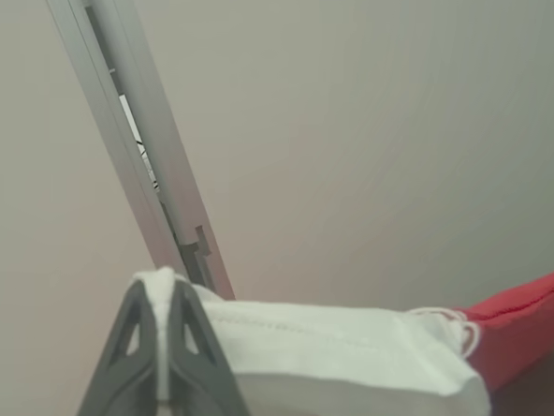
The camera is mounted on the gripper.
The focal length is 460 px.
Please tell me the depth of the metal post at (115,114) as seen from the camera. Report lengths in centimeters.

Its depth is about 41.6cm.

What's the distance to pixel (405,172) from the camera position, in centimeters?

Roughly 61.2cm from the viewpoint.

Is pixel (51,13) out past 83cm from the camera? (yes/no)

No

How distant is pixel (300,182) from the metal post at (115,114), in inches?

Around 8.7in, point to point.

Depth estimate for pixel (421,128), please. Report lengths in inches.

The camera is 24.3in from pixel (421,128).

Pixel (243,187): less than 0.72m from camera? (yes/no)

Yes

